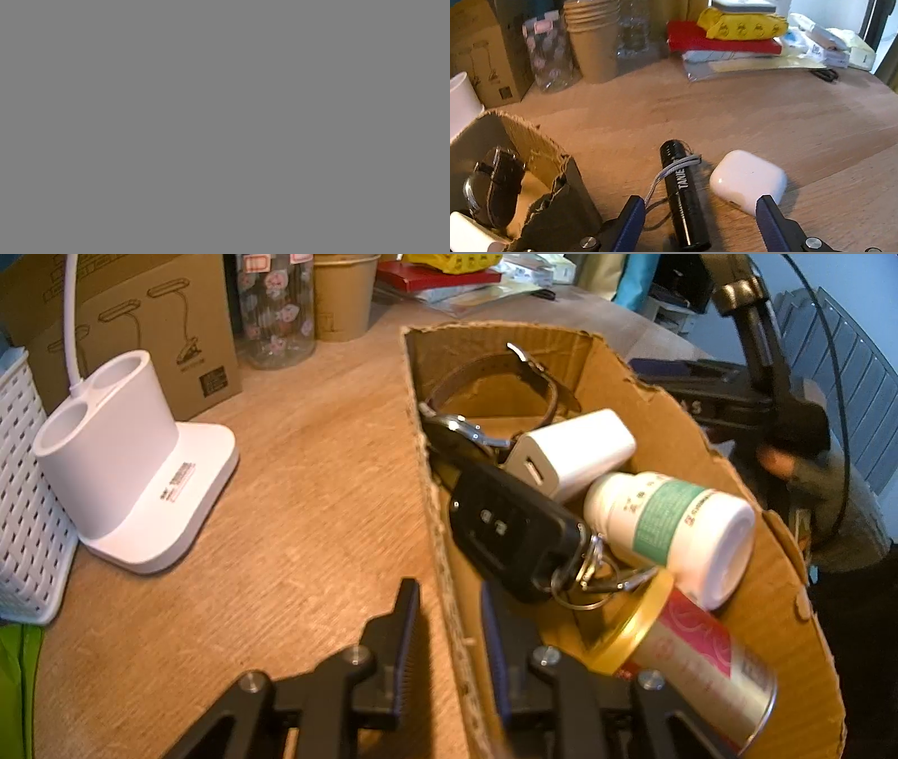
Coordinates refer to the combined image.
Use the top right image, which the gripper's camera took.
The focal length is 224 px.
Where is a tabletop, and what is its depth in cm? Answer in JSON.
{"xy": [829, 138], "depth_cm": 21.7}
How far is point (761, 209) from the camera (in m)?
0.108
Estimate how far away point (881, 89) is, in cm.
33.0
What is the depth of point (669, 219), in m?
0.147
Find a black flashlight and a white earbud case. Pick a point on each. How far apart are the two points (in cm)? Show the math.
Black flashlight: pixel (685, 203), depth ≈ 13.8 cm
White earbud case: pixel (747, 178), depth ≈ 15.0 cm
Difference across the image ≈ 4.4 cm
Depth difference = 15.0 - 13.8 = 1.2 cm
Total distance = √(difference across the image² + depth difference²) = √(4.4² + 1.2²) = 4.6 cm
